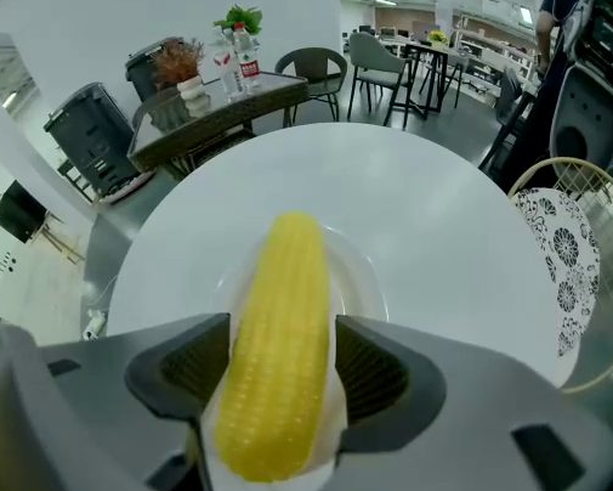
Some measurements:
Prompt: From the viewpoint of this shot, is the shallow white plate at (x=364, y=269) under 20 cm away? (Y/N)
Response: Y

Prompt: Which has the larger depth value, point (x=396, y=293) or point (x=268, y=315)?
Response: point (x=396, y=293)

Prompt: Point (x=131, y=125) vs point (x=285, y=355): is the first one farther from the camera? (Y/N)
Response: Y

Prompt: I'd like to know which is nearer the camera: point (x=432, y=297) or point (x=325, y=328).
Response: point (x=325, y=328)

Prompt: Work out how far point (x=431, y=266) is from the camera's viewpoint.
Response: ~15.2 cm

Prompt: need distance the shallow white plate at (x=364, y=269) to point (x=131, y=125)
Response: ~230.9 cm

